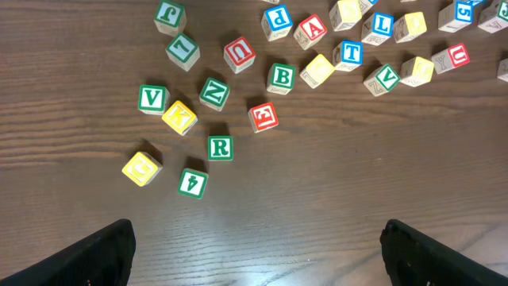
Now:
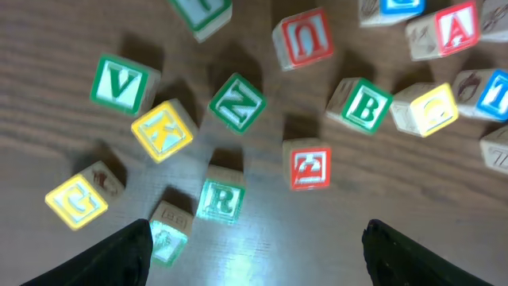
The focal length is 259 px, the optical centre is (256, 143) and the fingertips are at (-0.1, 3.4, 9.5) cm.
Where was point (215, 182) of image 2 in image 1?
[214, 138]
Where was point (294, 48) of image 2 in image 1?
[235, 57]
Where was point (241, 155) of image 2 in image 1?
[226, 127]
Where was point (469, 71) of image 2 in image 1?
[335, 47]
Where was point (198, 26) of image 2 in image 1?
[184, 59]
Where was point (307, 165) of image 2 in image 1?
[262, 115]
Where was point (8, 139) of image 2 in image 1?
[92, 152]
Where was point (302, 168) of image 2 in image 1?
[260, 117]
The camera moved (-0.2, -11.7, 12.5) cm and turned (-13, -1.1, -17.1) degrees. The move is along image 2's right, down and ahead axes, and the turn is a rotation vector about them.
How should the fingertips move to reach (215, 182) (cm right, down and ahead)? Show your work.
Same point in image 1: (214, 138)
Lens distortion: small
Without the rotation = (214, 138) rotated by (13, 1.1, 17.1) degrees = (230, 67)
Parallax in y = 67 - 182 = -115 px
Pixels from centre = 67 - 143 = -76 px
Depth = (focal length * move down - pixels from centre * move ahead) / parallax = (259 * (-11.7) - (-76) * 12.5) / (-115) = (-3030.3 - (-950)) / (-115) = -2080.3 / (-115) = 18.1 cm
Right of the camera = (x - centre x) * depth / focal length = (215 - 256) * 18.1 / 259 = -2.9 cm
Down from the camera = (y - centre y) * depth / focal length = (182 - 143) * 18.1 / 259 = 2.7 cm
From the fingertips = (right, down, depth) - fingertips = (-2.9, 2.7, 18.1) - (-0.1, 3.4, 9.5) = (-2.8, -0.7, 8.6) cm
Between the fingers? no
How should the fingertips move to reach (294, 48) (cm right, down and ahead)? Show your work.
Same point in image 1: (235, 57)
Lens distortion: small
Without the rotation = (235, 57) rotated by (13, 1.1, 17.1) degrees = (276, -16)
Parallax in y = -16 - 48 = -64 px
Pixels from centre = -16 - 143 = -159 px
Depth = (focal length * move down - pixels from centre * move ahead) / parallax = (259 * (-11.7) - (-159) * 12.5) / (-64) = (-3030.3 - (-1987.5)) / (-64) = -1042.8 / (-64) = 16.3 cm
Right of the camera = (x - centre x) * depth / focal length = (294 - 256) * 16.3 / 259 = 2.4 cm
Down from the camera = (y - centre y) * depth / focal length = (48 - 143) * 16.3 / 259 = -6.0 cm
From the fingertips = (right, down, depth) - fingertips = (2.4, -6.0, 16.3) - (-0.1, 3.4, 9.5) = (2.5, -9.4, 6.8) cm
Between the fingers? no
